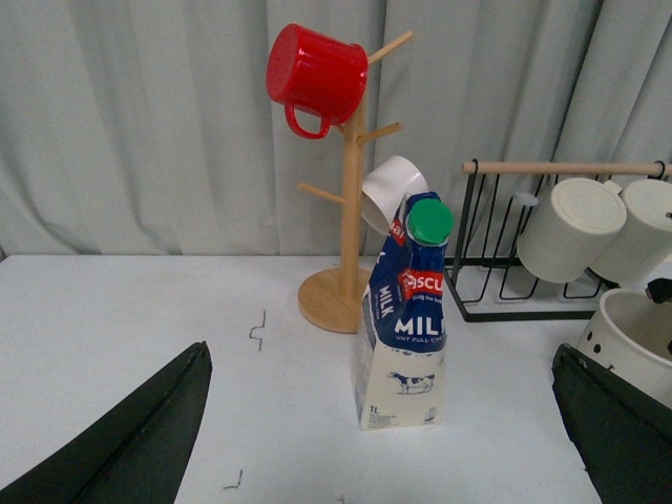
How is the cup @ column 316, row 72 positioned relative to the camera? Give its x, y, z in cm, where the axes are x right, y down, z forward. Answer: -1.6, -15.2, 34.2
